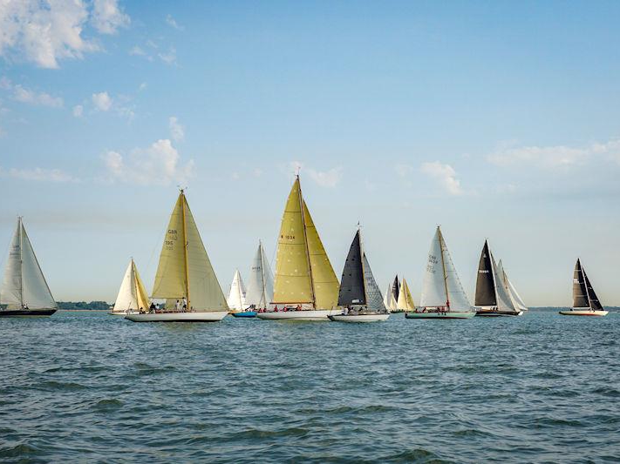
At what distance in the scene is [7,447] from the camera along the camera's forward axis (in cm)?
1222

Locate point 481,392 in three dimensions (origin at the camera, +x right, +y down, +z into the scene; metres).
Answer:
(6.07, 5.68, 19.98)

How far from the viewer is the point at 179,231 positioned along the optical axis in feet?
208

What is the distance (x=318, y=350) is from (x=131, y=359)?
1154 cm

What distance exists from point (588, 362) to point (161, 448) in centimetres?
2555

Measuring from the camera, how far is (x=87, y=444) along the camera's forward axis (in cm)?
1260

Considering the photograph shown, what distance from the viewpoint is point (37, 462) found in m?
11.2

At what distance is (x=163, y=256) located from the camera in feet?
208

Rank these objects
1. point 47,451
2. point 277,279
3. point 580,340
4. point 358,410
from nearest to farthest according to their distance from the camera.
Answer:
point 47,451, point 358,410, point 580,340, point 277,279

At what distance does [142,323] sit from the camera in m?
77.4

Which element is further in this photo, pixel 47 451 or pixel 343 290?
pixel 343 290

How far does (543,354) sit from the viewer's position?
113 ft

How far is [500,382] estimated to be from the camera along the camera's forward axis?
22.3 meters

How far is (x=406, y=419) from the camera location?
1538 centimetres

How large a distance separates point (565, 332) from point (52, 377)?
56983 mm

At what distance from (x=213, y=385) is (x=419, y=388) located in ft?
25.1

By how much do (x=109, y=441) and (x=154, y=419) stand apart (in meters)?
2.49

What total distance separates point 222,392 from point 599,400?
12518mm

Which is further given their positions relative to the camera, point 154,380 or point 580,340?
point 580,340

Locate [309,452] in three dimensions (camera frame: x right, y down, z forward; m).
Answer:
(-0.02, 4.74, 12.07)

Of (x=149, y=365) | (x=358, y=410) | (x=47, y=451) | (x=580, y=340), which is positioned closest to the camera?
(x=47, y=451)

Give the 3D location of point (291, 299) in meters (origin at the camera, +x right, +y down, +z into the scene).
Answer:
(-2.29, 8.48, 69.97)

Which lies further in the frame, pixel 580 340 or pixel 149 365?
pixel 580 340
